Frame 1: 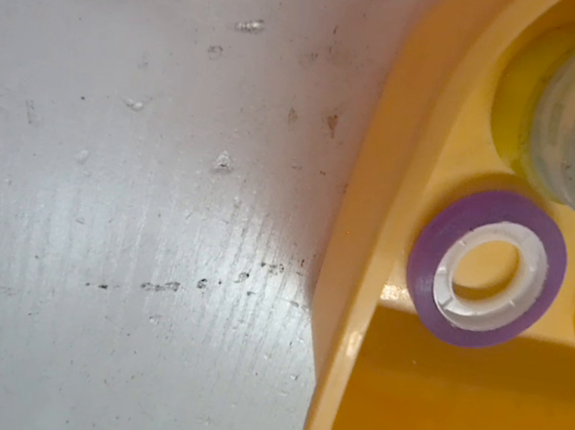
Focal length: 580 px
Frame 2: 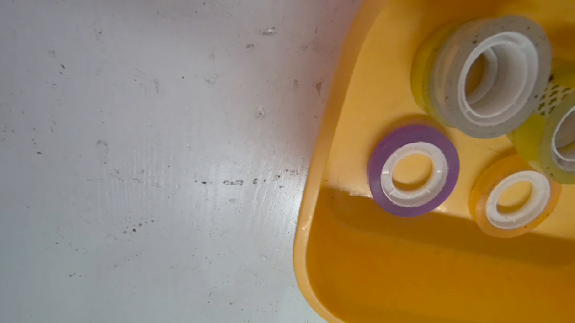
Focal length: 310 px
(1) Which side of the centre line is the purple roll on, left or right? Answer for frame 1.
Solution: right
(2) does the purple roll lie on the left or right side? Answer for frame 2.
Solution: right
